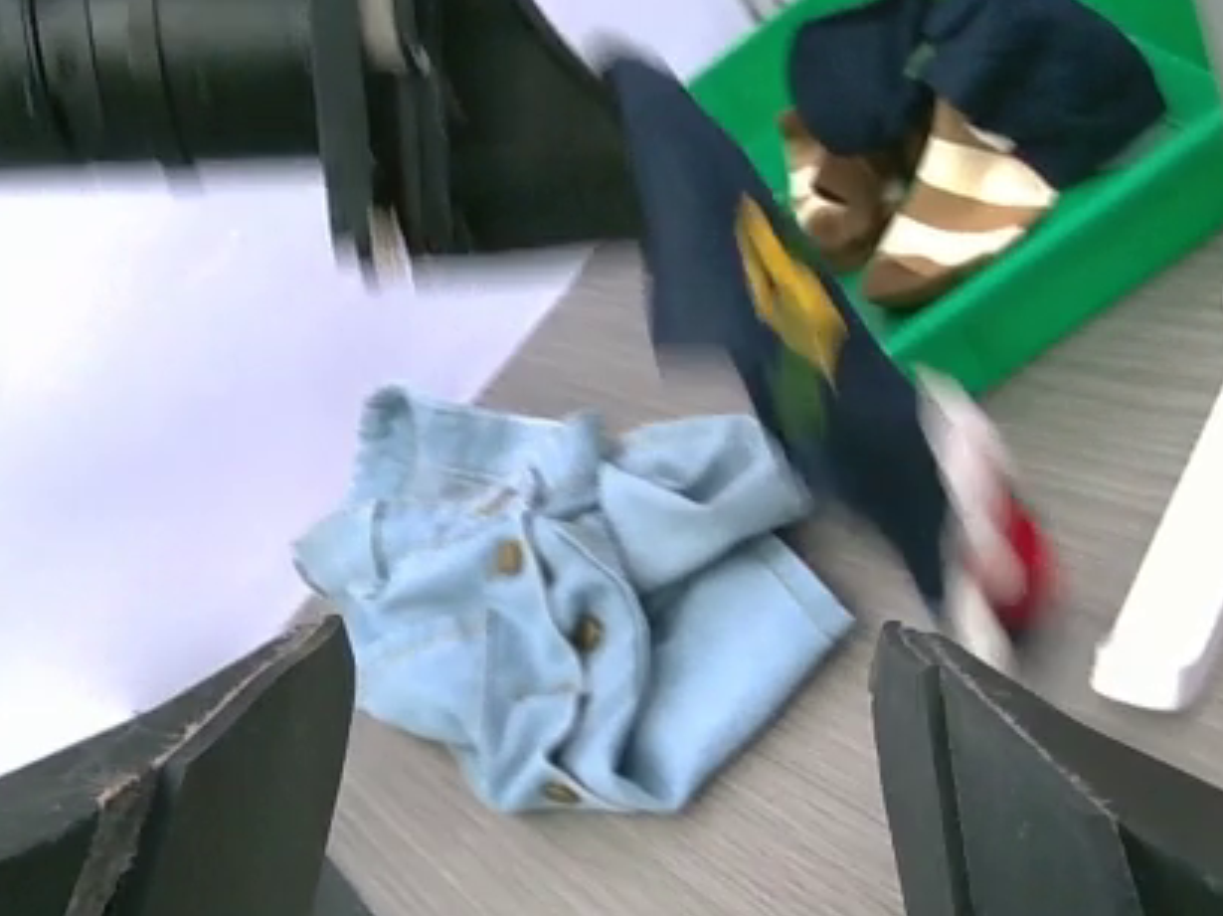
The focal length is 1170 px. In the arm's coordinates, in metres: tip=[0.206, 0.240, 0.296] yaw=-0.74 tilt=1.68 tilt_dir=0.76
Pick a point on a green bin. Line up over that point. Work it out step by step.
Green bin: pixel (1149, 210)
Where the gripper would land: below the picture
Gap right in the picture ≈ 0.118 m
Gap up in the picture ≈ 0.358 m
Picture right, in the arm's axes = (cos(yaw), sin(yaw)) = (cos(-0.74), sin(-0.74)) = (0.738, -0.674)
Picture up, in the arm's axes = (-sin(yaw), cos(yaw)) = (0.674, 0.738)
Move = gap right × picture right + gap up × picture up = 0.118 × (0.738, -0.674) + 0.358 × (0.674, 0.738) = (0.328, 0.185) m
New position = tip + move = (0.206, 0.240) + (0.328, 0.185) = (0.534, 0.425) m
Distance to move = √(0.328² + 0.185²) = 0.377 m
Lined up to begin with (within 0.02 m)? 0.377 ≥ 0.02, so no
